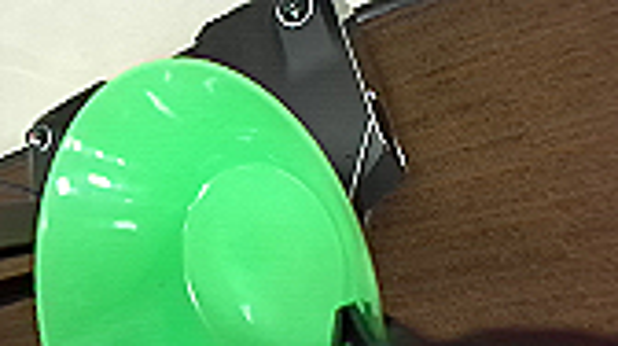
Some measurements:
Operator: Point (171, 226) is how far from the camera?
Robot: I'd say 7.5 inches.
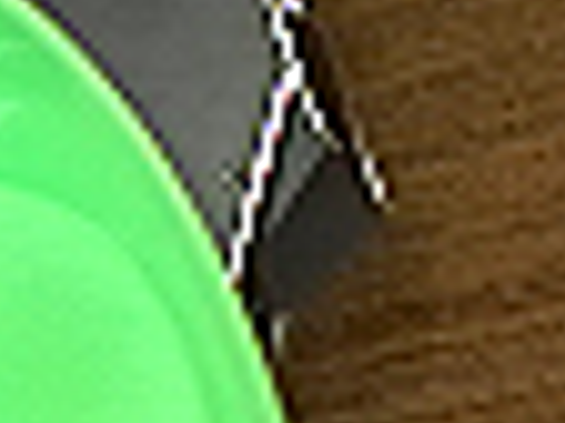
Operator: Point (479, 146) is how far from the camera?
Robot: I'd say 27.8 inches.
